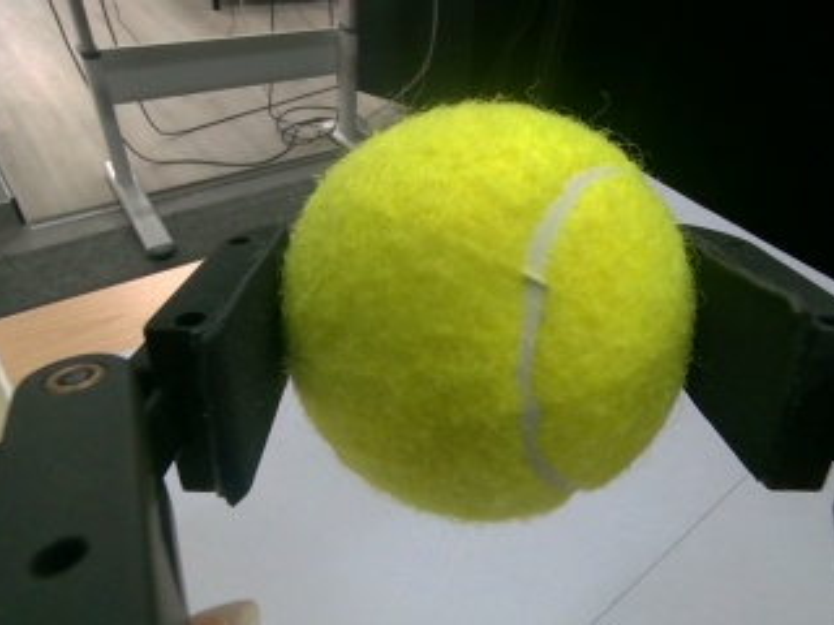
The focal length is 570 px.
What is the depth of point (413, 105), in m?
2.021
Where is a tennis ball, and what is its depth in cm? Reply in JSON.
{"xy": [486, 279], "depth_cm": 7.7}
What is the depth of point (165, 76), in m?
1.574
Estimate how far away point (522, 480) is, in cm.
8.6
